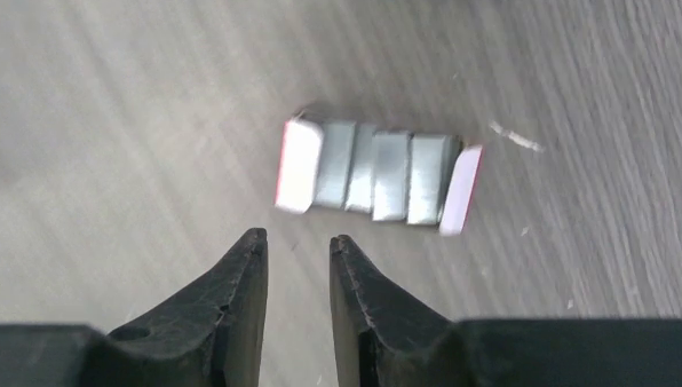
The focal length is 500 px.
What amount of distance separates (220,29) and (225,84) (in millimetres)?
21

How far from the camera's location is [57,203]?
21.3 centimetres

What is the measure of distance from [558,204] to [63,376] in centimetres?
21.2

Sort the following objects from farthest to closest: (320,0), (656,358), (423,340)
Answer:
(320,0), (423,340), (656,358)

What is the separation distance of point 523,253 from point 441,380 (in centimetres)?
19.1

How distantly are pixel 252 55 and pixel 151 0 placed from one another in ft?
0.143

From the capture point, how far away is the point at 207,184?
0.210 meters

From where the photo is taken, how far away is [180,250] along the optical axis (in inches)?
8.69

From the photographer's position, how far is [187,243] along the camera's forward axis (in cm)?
22.0

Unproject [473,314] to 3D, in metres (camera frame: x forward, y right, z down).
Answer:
(0.232, 0.060, 0.055)

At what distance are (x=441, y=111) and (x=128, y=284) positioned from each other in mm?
161

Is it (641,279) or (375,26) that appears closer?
(375,26)

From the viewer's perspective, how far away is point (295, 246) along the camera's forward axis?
0.722 feet

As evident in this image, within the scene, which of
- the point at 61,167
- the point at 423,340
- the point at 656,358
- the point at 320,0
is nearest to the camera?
the point at 656,358

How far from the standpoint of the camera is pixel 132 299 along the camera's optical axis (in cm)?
23.0

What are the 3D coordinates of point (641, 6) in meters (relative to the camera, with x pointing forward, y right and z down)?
(0.186, 0.110, -0.069)

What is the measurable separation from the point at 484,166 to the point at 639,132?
61 millimetres

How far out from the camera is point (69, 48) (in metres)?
0.190

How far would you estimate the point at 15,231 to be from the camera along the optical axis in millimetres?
218

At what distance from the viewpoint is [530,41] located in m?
0.190

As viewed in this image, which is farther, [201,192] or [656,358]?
[201,192]

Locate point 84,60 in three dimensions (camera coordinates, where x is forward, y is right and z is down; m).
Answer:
(0.191, -0.104, -0.054)

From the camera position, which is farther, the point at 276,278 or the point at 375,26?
the point at 276,278
